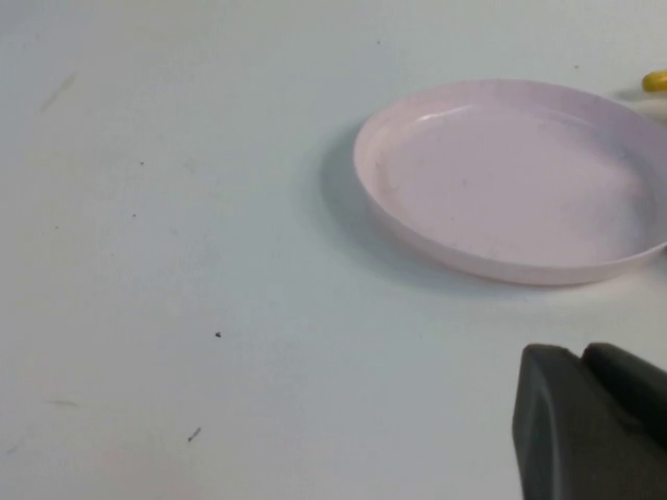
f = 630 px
**Question:** Farther one, point [304, 211] or point [465, 303]? Answer in a sentence.
**Answer:** Point [304, 211] is the more distant one.

**Question:** In this image, which is closer: point [431, 234] or point [384, 95]? Answer in a sentence.
**Answer:** I'd say point [431, 234].

**Question:** Locate a pink plate with one point. It may not be in the frame, in which case answer "n/a".
**Answer:** [517, 177]

